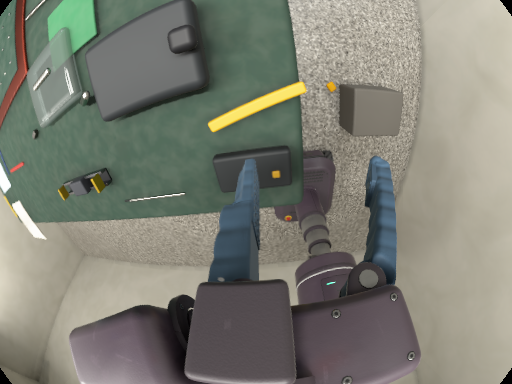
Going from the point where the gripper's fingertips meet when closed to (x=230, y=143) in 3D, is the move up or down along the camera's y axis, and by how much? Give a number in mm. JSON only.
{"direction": "up", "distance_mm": 90}

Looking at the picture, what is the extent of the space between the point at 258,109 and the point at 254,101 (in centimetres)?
1.9

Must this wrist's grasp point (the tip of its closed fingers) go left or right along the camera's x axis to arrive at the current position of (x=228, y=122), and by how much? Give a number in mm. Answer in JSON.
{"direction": "left", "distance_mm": 59}

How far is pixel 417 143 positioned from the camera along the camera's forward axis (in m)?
1.055

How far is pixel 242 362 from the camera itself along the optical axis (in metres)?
0.035

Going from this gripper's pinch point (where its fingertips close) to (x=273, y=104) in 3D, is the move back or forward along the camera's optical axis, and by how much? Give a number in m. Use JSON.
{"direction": "forward", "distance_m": 0.146}

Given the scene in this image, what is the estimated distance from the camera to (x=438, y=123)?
0.775m

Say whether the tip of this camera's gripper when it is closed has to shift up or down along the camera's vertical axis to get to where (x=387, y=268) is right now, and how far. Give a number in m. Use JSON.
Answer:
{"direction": "down", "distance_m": 0.063}

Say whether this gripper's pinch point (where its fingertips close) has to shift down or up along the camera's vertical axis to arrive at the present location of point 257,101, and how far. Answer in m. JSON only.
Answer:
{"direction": "up", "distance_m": 0.159}

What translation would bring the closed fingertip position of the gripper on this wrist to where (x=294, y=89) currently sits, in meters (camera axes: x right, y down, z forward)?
(0.074, -0.181, 0.124)

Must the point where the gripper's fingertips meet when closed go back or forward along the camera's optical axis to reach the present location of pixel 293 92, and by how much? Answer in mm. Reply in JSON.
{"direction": "forward", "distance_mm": 128}

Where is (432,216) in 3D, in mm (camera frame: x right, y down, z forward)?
(1330, 185, 956)

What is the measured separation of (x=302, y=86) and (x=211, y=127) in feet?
0.680

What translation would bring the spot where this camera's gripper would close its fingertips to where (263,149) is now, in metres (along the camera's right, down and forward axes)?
(0.015, -0.073, 0.205)

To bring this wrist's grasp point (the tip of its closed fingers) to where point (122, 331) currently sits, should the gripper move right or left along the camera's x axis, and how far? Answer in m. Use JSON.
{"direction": "left", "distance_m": 0.048}

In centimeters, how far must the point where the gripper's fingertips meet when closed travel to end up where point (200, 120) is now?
26.0

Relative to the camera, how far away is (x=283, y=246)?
1.843 m

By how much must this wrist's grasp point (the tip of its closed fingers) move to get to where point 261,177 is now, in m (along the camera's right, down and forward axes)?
(0.011, -0.012, 0.231)

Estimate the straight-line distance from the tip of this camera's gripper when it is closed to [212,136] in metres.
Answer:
0.252
